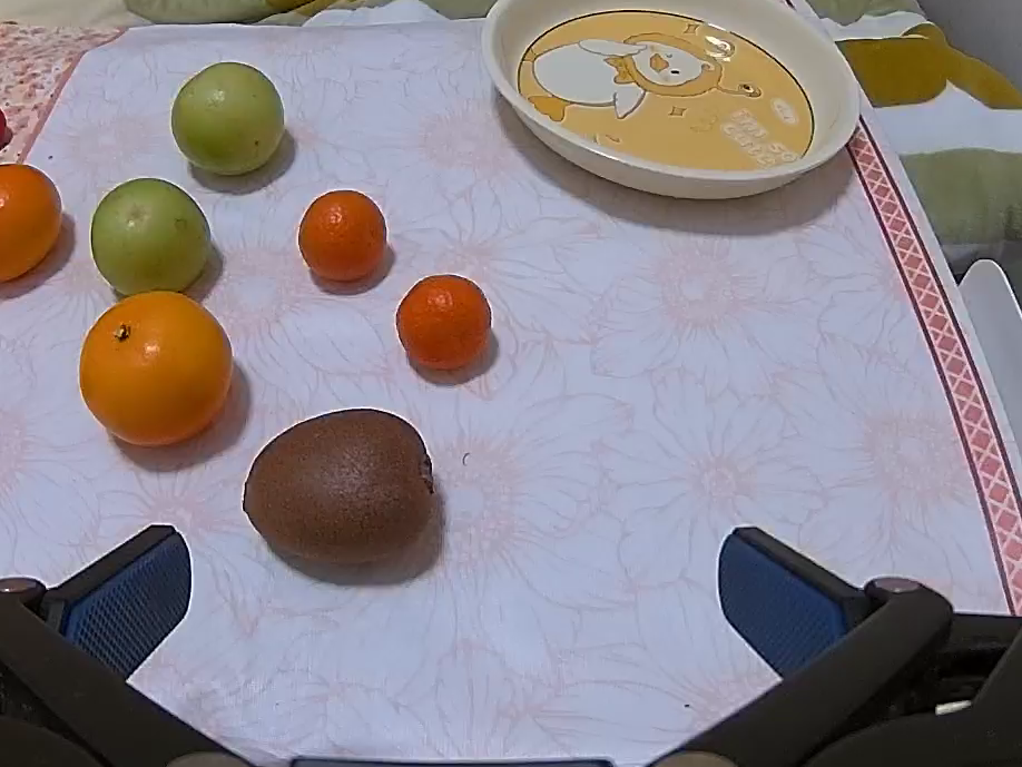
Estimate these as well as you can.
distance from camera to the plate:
16.9 inches
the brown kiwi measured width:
2.5 inches
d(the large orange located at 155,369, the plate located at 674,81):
12.2 inches
